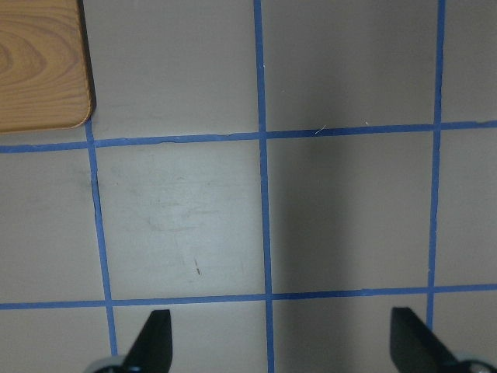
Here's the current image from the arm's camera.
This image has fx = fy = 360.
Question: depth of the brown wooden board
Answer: 48.6 cm

